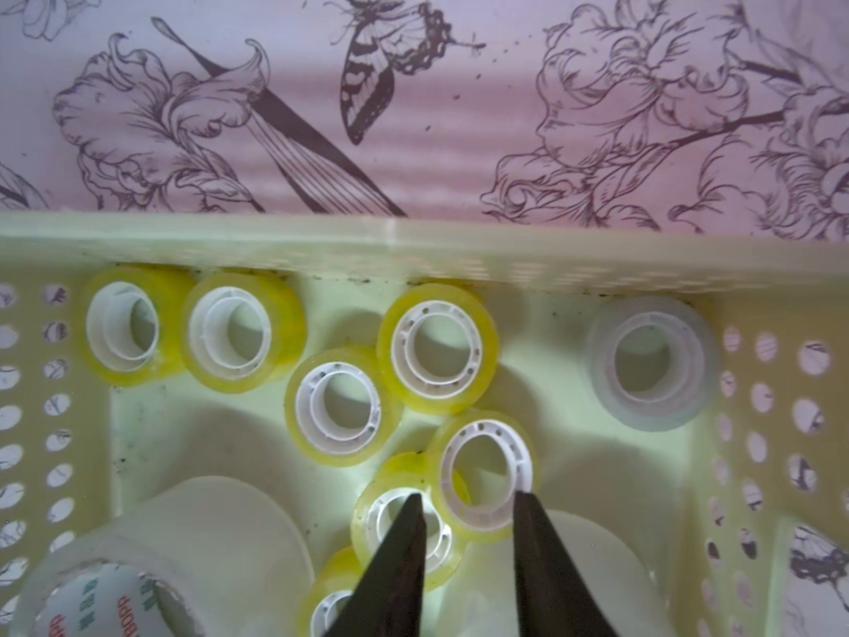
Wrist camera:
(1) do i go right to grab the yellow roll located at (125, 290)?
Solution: no
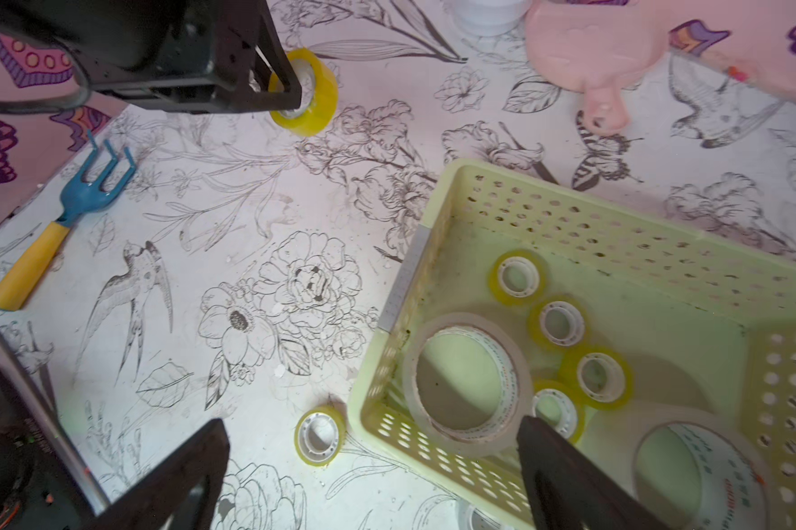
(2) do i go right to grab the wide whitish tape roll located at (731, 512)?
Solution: yes
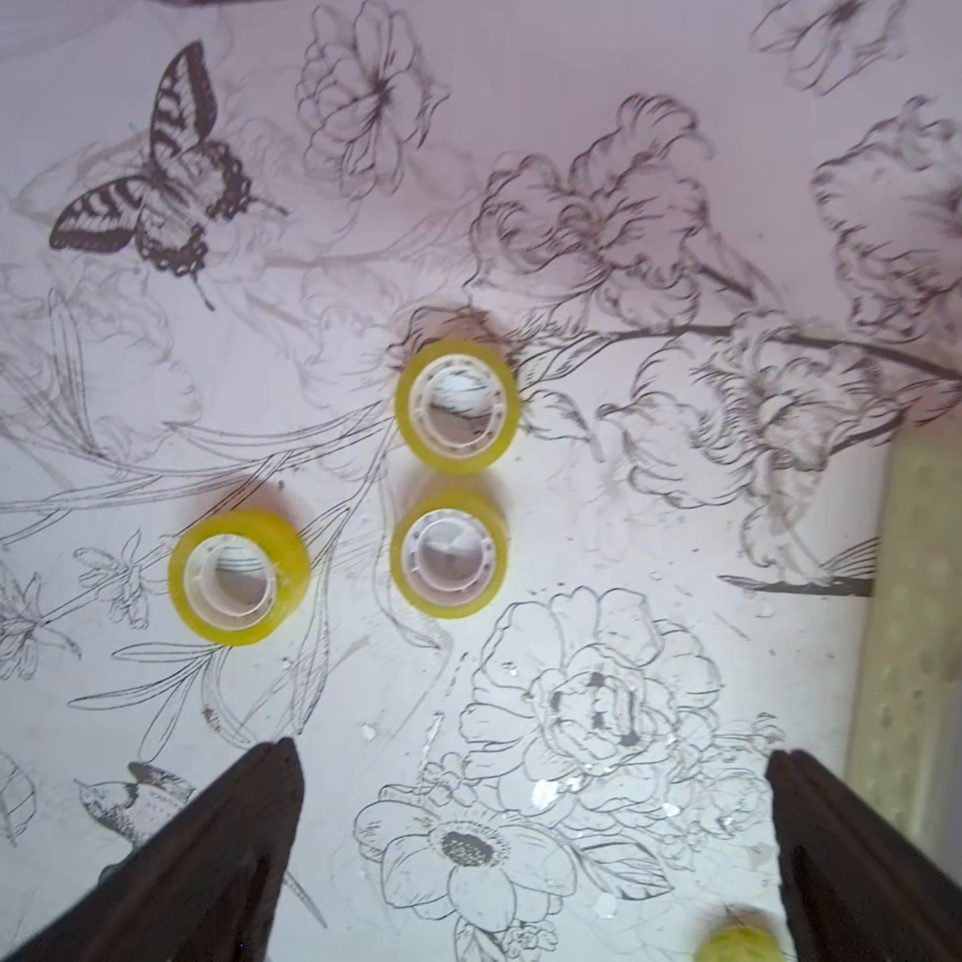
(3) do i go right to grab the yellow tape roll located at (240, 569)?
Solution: no
